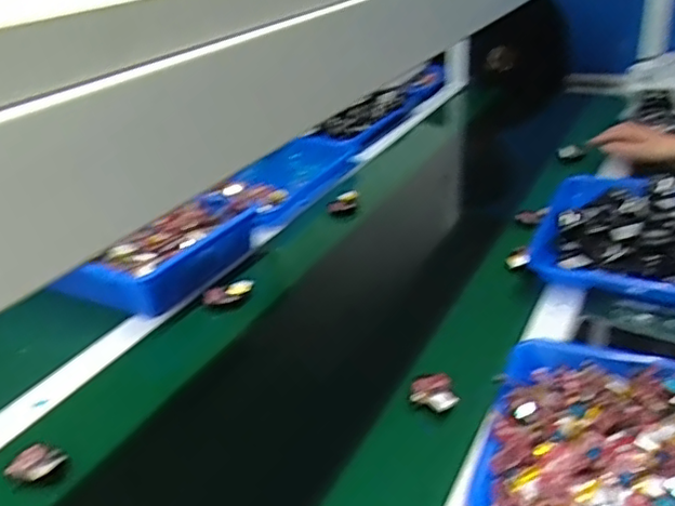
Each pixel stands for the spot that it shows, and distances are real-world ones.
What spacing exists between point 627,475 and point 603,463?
0.019 metres

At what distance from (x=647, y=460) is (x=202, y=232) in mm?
592

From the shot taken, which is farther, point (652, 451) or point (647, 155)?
point (647, 155)

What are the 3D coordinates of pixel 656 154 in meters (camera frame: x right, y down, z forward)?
(0.509, -0.158, 1.094)

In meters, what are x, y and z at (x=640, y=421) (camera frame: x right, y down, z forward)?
(0.259, 0.144, 0.585)

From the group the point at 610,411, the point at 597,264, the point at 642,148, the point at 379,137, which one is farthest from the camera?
the point at 379,137

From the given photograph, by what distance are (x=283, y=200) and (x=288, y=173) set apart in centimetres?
17.8

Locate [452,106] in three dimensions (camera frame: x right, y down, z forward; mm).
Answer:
(290, -369, 1722)

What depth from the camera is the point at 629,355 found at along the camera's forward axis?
2.124 ft

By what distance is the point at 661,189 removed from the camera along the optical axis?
0.969 metres

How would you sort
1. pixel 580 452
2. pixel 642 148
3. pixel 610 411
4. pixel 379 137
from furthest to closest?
pixel 379 137
pixel 642 148
pixel 610 411
pixel 580 452

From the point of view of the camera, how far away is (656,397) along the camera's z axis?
1.954 feet

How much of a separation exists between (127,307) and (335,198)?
0.382m

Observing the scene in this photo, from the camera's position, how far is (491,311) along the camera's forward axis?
2.752 ft

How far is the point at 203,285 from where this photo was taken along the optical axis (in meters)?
0.851

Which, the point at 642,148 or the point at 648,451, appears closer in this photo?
the point at 648,451

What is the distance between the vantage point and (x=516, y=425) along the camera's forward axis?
567 mm

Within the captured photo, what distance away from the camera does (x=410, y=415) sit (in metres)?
0.635

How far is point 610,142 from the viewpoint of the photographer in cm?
110.3

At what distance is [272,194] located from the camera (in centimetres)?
110.0

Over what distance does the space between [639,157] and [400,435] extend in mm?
743

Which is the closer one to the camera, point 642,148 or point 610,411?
point 610,411

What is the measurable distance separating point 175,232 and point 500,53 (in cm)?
124.0
